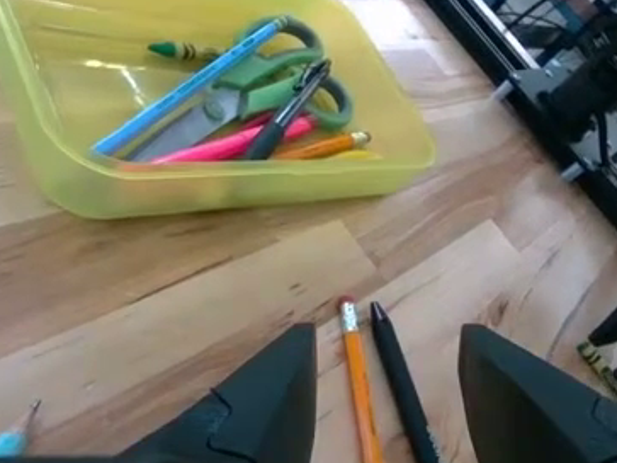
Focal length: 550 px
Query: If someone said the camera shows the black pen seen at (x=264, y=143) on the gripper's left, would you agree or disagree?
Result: agree
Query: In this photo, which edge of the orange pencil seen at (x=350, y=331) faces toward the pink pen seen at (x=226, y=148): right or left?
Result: left
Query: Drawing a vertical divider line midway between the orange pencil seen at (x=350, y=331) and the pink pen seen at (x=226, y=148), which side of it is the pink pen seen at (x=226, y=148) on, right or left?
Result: left
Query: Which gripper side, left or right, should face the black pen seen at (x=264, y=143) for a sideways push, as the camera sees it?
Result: left
